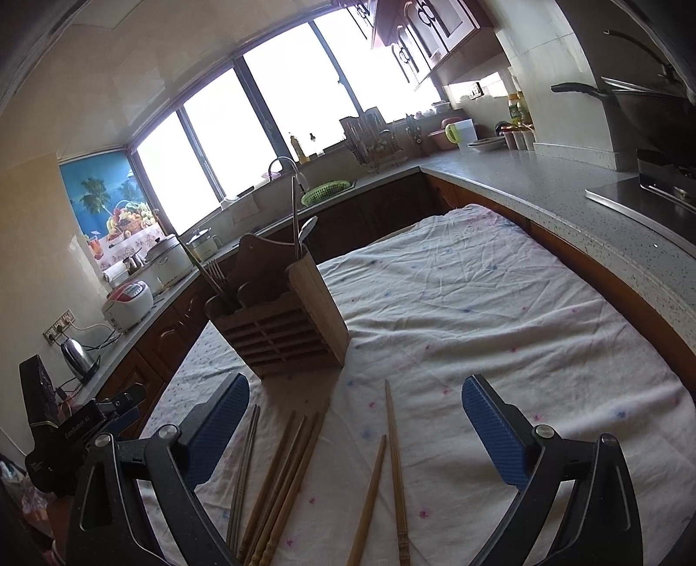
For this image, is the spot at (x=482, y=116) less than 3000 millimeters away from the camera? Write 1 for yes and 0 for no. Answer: 1
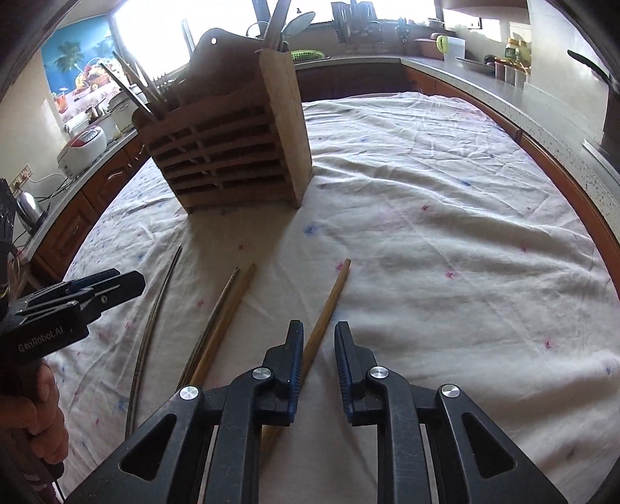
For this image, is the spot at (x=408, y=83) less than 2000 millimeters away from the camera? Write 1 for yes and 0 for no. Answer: 1
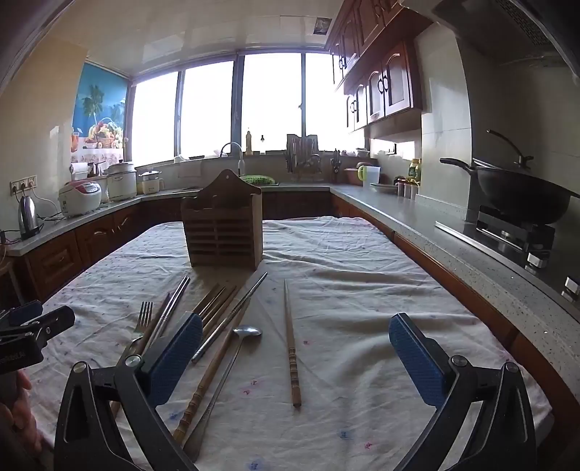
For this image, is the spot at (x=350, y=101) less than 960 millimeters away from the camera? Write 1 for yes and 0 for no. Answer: 0
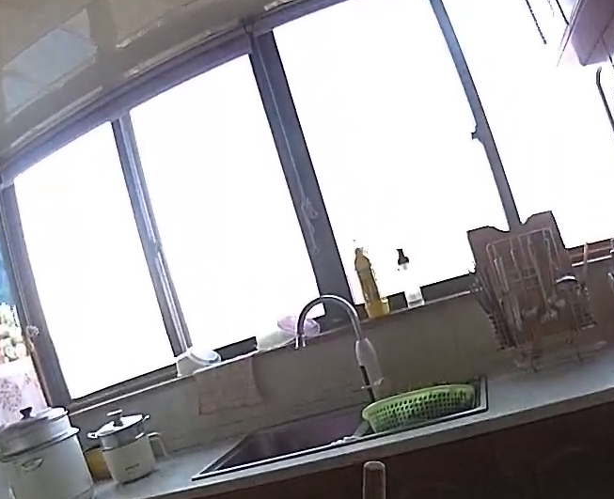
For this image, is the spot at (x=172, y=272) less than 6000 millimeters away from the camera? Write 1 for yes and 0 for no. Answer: 1
